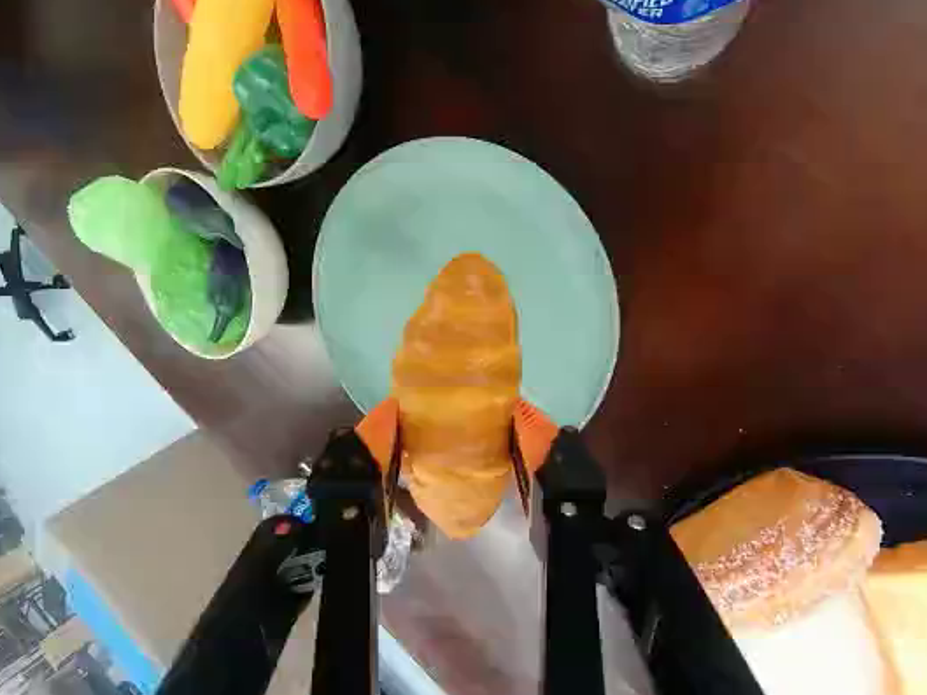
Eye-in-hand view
Find the true width of the croissant @ <456, 370>.
Approximately 50 millimetres
camera to the croissant @ <456, 370> distance pls
Approximately 163 millimetres
distance from camera to the green plate @ <428, 200>?
Approximately 304 millimetres
How far into the scene is the smaller bowl @ <265, 252>, counting from the camera?
Approximately 344 millimetres
